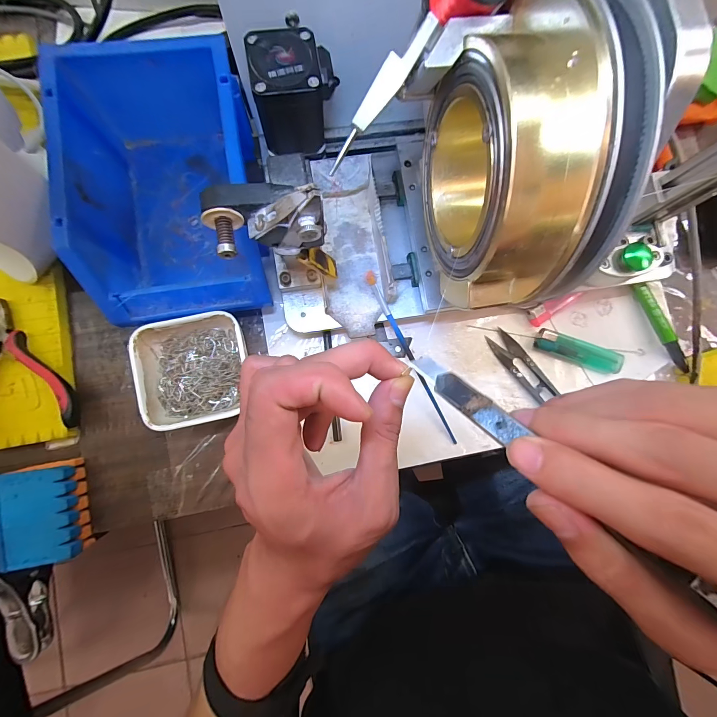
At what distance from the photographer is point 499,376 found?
30.1 centimetres

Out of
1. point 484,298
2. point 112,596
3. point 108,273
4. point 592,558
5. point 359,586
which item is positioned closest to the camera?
point 592,558

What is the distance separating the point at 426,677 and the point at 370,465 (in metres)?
0.30

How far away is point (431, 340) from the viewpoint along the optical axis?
30.1 centimetres

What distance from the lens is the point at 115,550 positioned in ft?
3.65

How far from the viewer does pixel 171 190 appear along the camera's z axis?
0.940 feet

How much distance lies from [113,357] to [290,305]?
15.6 centimetres

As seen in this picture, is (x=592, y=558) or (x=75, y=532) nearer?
(x=592, y=558)

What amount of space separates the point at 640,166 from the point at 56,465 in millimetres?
391

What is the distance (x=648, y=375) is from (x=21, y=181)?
0.50 meters

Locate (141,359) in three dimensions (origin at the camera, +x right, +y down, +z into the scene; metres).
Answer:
(-0.167, 0.001, 0.256)

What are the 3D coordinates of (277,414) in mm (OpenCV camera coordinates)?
(-28, 20, 117)

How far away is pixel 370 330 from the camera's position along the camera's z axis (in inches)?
10.48

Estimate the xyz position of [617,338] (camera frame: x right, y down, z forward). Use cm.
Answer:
(24.3, -1.9, 31.1)

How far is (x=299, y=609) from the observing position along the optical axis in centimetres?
16.5

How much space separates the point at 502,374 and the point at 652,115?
0.22 meters

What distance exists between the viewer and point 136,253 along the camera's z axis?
28.0 cm

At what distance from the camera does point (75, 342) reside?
0.914ft

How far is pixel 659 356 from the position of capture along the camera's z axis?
0.31 m

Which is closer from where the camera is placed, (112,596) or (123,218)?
(123,218)

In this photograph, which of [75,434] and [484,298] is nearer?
[484,298]

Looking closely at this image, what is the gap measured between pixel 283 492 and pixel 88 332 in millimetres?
264

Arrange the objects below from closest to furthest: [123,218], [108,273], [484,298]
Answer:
[484,298]
[108,273]
[123,218]
